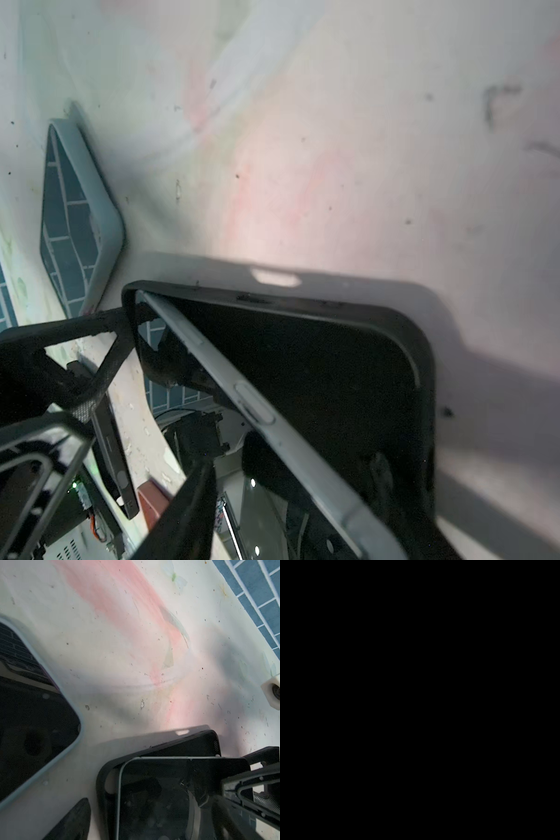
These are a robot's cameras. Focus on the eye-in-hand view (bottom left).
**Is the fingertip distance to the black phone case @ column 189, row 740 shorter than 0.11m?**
Yes

